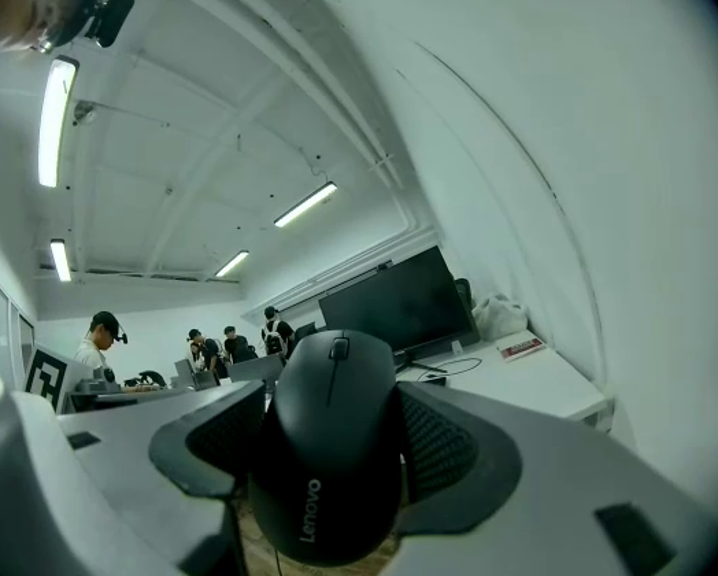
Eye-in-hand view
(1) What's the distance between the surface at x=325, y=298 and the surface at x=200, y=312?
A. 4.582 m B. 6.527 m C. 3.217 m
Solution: A
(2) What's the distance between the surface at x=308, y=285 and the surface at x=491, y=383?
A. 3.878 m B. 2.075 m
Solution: A
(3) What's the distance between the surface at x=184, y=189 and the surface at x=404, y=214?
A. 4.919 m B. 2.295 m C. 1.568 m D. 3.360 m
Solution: D
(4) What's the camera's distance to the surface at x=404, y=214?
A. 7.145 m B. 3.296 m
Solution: B
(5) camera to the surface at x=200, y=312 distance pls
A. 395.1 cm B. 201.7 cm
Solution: A
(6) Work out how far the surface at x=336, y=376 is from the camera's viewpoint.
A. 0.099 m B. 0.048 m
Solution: A
